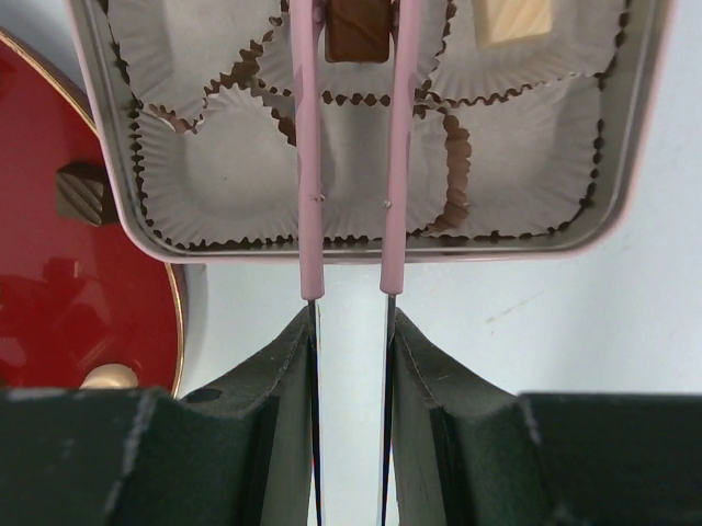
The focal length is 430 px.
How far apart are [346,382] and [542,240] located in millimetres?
139

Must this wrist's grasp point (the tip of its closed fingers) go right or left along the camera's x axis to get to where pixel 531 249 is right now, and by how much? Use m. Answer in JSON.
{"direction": "right", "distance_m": 0.067}

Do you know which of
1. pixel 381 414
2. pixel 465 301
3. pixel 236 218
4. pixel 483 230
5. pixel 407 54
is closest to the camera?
pixel 407 54

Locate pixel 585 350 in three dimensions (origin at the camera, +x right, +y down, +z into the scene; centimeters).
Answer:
(12.4, 4.6, 23.0)

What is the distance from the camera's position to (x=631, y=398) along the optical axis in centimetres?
3.4

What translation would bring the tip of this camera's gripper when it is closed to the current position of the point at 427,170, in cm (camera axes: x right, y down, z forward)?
(3.1, -5.7, 3.2)

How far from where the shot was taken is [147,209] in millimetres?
172

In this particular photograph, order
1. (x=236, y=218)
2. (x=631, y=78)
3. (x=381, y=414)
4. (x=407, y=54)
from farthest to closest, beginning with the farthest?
1. (x=381, y=414)
2. (x=236, y=218)
3. (x=631, y=78)
4. (x=407, y=54)

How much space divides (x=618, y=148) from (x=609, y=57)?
0.107 feet

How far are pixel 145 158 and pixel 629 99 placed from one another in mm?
179

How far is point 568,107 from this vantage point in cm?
16.9

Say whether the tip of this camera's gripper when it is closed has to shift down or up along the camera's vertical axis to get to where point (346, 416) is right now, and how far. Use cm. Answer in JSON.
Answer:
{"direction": "down", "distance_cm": 7.5}

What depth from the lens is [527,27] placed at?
0.500ft

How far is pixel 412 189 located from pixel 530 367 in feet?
0.409

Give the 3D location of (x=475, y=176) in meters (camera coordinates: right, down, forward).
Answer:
(0.053, -0.039, 0.188)

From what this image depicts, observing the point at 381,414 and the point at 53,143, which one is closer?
the point at 53,143

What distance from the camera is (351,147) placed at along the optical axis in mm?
189

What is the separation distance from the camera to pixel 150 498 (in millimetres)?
35

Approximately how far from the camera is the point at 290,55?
160mm

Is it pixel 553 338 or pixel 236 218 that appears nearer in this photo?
pixel 236 218

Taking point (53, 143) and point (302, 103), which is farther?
point (53, 143)

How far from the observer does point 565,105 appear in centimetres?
17.0

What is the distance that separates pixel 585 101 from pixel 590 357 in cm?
13.8

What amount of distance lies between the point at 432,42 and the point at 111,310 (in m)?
0.216

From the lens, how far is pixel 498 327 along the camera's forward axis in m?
0.229

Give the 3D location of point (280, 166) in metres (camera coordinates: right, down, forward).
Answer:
(-0.035, -0.046, 0.197)

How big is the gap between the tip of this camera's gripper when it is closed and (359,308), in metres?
0.082
